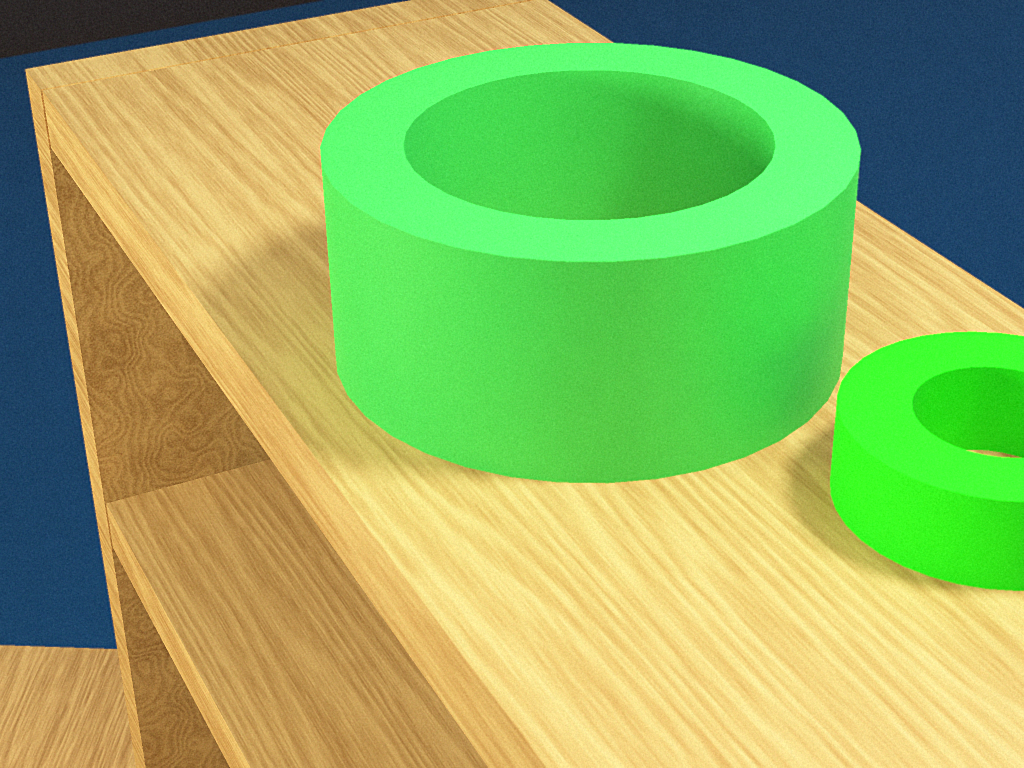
Q1. Work out how far the spot at (130, 697) is from the camera's viewpoint.
A) 1314 mm
B) 2601 mm
C) 335 mm
D) 664 mm
A1. D)

Q2. The spot at (115, 666): less than 2000 mm from camera?
A) No
B) Yes
A2. B)

Q3. Identify the one closer to the camera: the spot at (313, 446) or the spot at (178, 750).
A) the spot at (313, 446)
B) the spot at (178, 750)
A3. A)

Q4. What's the camera depth reading for the spot at (179, 381)?
A) 1297 mm
B) 131 mm
C) 281 mm
D) 604 mm
A4. D)

